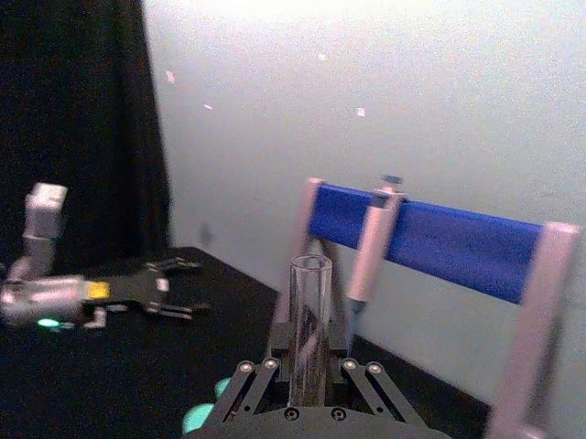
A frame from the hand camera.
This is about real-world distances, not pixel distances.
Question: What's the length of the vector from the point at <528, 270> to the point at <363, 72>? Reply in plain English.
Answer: Somewhere around 343 mm.

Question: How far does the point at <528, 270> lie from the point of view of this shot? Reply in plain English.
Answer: 291 mm, roughly.

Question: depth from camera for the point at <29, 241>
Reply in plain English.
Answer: It's 360 mm away.

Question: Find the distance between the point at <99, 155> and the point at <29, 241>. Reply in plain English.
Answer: Around 669 mm, point to point.

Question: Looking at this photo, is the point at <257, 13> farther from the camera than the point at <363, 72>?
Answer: Yes.

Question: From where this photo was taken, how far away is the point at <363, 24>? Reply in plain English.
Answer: Estimated at 494 mm.

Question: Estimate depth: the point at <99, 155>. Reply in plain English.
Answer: It's roughly 952 mm from the lens.

